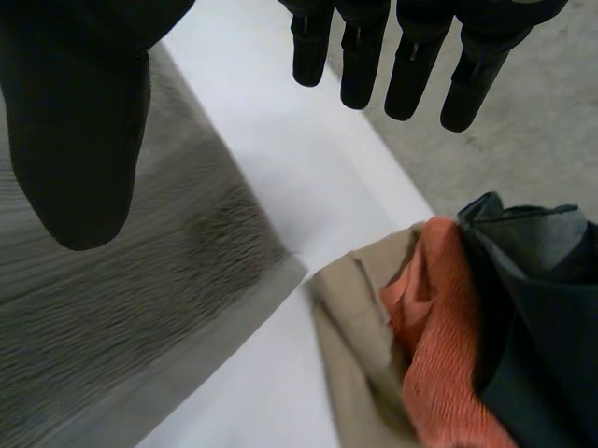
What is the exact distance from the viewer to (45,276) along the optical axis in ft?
0.504

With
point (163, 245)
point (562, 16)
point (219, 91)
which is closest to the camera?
point (163, 245)

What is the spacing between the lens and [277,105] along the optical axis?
1.250 feet

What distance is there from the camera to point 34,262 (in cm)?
15.3

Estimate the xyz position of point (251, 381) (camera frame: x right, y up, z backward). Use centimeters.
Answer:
(-2.4, -8.7, -19.9)

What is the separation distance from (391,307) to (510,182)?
40.1 cm

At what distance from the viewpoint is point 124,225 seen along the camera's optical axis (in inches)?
7.51

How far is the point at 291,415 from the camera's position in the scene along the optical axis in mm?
206

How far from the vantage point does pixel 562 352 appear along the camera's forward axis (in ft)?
0.487

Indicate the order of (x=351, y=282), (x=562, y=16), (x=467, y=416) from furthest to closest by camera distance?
(x=562, y=16) → (x=351, y=282) → (x=467, y=416)

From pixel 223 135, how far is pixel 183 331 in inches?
6.34

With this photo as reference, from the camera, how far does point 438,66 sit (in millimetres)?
523

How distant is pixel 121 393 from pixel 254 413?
7.0 cm

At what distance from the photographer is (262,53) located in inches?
16.55

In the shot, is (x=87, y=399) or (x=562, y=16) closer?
(x=87, y=399)

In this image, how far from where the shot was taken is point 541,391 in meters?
0.157

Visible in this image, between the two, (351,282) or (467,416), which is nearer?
(467,416)

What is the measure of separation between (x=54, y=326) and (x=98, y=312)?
18 mm

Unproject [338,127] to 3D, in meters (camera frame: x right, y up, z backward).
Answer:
(0.056, 0.121, -0.478)

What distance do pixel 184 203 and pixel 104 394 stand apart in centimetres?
11.3

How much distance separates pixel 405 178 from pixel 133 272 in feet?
1.585

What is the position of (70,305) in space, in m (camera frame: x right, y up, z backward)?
(-0.096, -0.036, -0.155)

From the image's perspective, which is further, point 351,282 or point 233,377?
point 351,282
